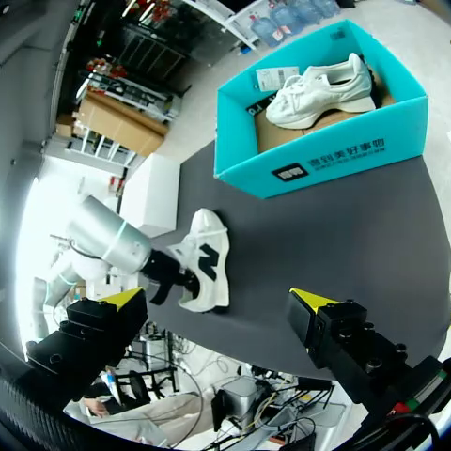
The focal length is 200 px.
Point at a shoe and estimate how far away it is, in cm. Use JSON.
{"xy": [201, 253], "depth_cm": 49.6}
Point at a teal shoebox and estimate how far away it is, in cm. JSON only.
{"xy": [328, 146], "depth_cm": 25.1}
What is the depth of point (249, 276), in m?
0.462
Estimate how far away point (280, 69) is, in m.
0.366
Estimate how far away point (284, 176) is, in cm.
35.5
